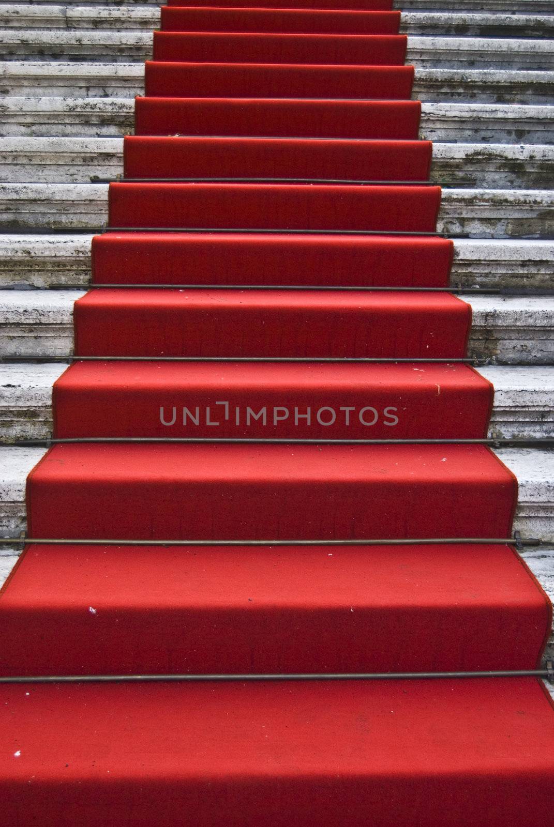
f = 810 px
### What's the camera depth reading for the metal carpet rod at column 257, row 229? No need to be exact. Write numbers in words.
Two hundred eighty centimetres.

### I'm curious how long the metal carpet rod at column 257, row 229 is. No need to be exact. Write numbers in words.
One hundred seventeen centimetres.

